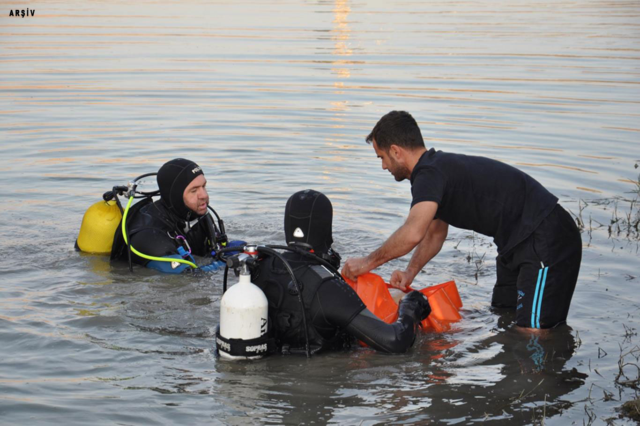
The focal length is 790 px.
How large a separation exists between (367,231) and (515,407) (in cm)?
400

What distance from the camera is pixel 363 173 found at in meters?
10.8

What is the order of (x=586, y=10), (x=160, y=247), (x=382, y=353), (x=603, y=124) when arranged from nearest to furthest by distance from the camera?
(x=382, y=353)
(x=160, y=247)
(x=603, y=124)
(x=586, y=10)

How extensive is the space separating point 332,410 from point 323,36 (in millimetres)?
21051

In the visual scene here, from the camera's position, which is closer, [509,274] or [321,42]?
[509,274]

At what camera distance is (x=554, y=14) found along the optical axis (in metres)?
30.5

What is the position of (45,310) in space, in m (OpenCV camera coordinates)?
(-2.11, 0.75, 6.11)

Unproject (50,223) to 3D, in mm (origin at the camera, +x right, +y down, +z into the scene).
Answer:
(-2909, 114, 8586)

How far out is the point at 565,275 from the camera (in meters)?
5.45

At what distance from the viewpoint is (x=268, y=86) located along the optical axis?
1675 centimetres

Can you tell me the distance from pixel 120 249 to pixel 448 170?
10.8 ft

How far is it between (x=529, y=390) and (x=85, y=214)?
171 inches

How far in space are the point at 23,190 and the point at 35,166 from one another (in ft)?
4.07

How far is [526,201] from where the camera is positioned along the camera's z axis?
17.9 ft

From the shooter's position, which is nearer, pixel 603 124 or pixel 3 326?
pixel 3 326

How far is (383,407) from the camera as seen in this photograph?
4574 mm

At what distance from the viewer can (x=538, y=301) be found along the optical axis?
5.49m

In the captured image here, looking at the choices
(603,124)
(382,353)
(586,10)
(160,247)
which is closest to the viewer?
(382,353)

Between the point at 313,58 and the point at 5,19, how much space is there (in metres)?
12.7

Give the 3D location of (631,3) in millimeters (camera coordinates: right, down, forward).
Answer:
(13555, -9135, 34531)

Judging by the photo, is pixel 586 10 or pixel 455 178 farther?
pixel 586 10

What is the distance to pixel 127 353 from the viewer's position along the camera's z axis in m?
5.30

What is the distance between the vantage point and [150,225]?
6.91m
